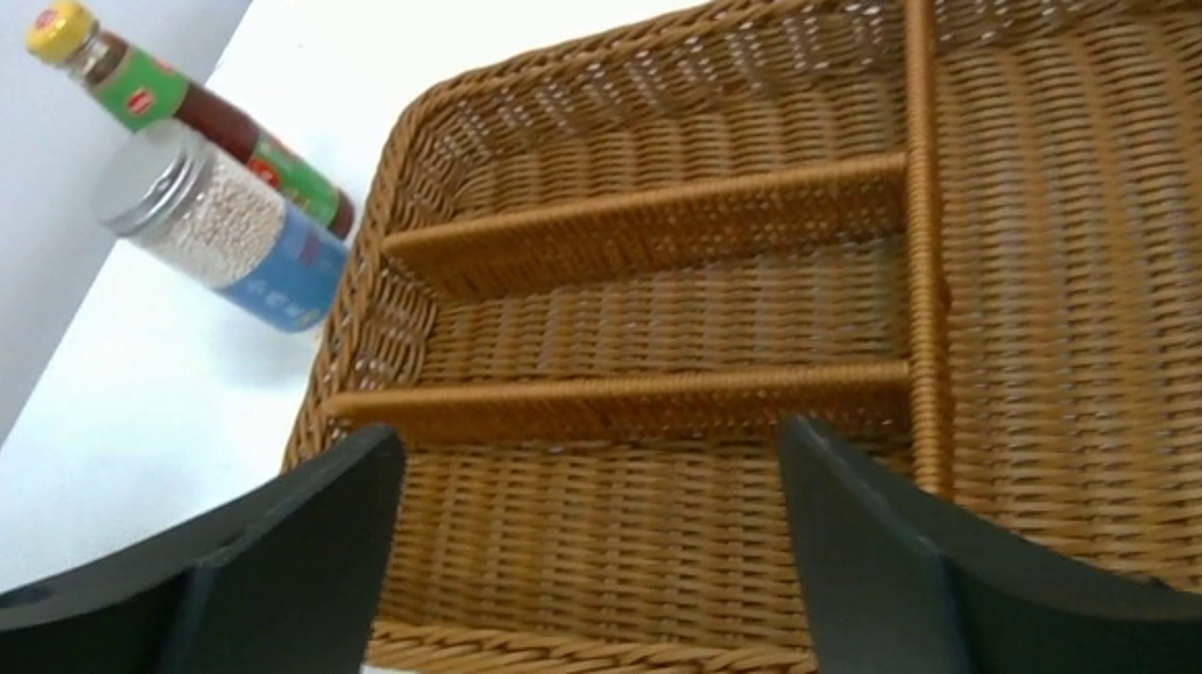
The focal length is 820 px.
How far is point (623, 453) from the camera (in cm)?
34.6
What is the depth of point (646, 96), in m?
0.413
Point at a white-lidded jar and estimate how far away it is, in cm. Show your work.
Pixel: (172, 193)
Endpoints: (195, 275), (254, 175)
Size in the image = √((254 − 195)² + (275 − 175)²) = 116 px
Actual size ≈ 5.5 cm
Depth = focal length × actual size / size in the image = 820 × 5.5 / 116 = 38.9 cm
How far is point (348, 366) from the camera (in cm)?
37.9
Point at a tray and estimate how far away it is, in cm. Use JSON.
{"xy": [932, 197], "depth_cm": 27.9}
